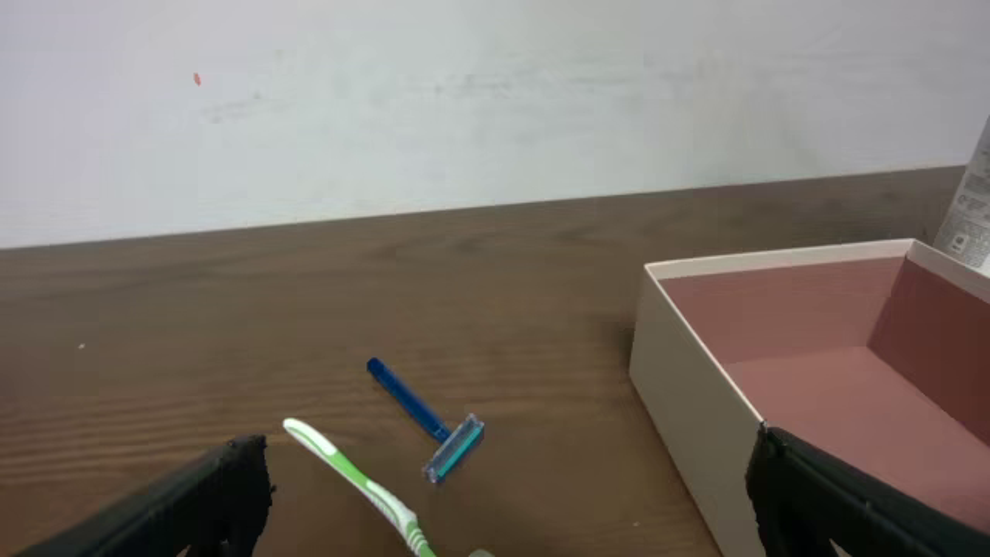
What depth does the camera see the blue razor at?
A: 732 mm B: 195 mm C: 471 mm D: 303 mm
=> D: 303 mm
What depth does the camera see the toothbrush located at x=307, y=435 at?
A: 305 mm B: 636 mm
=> A: 305 mm
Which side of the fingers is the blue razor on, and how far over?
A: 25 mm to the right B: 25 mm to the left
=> B: 25 mm to the left
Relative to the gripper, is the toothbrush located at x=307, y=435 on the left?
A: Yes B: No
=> A: Yes
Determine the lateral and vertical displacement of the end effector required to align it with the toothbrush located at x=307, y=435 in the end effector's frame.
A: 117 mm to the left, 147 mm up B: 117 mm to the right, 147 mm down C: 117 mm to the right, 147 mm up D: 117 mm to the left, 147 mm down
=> D: 117 mm to the left, 147 mm down
